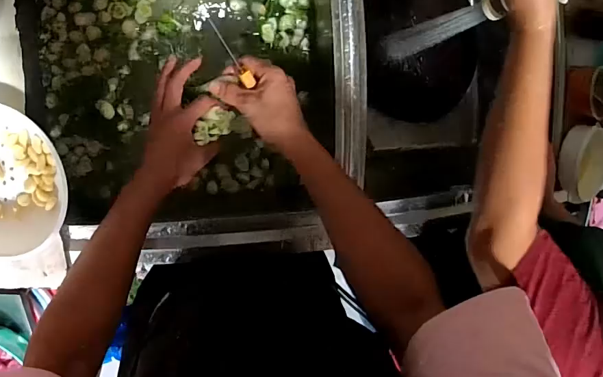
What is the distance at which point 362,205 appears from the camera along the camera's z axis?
466 mm

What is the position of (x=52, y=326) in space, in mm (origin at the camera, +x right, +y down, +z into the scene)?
(-226, 144, 340)

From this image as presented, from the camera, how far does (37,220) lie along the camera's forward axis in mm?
504

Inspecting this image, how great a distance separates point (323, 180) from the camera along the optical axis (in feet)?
1.564

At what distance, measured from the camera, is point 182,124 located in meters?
0.495

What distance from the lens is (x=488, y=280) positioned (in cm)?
45.0

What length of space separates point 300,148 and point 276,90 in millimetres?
75

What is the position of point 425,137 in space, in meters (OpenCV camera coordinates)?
(0.295, -0.107, 0.951)

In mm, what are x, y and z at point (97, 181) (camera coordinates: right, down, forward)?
(-344, -8, 659)

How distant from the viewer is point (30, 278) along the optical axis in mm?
538

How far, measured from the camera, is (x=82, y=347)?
0.353 m

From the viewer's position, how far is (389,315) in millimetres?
449

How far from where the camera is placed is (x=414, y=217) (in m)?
0.713
